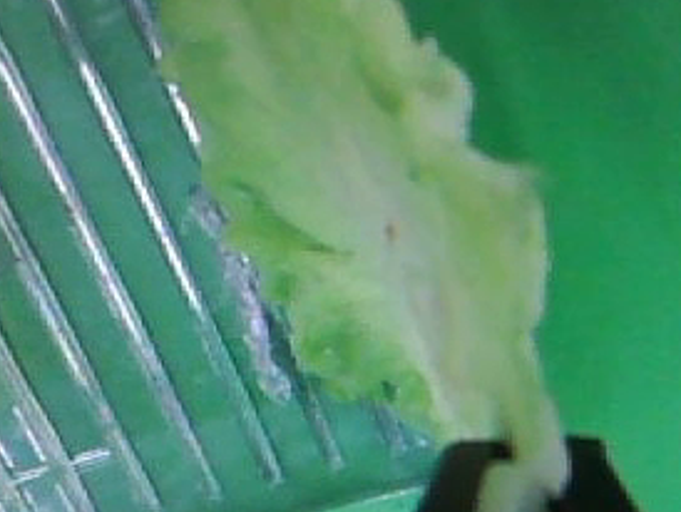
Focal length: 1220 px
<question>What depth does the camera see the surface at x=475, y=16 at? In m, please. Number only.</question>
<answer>0.179</answer>
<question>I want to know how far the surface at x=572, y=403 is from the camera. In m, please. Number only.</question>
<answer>0.207</answer>
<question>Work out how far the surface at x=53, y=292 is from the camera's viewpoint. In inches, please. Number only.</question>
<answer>8.1</answer>
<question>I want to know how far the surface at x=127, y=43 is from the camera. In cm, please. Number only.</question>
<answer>18.6</answer>
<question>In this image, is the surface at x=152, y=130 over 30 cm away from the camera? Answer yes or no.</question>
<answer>no</answer>
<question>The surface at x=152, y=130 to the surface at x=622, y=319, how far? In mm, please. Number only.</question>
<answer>81</answer>
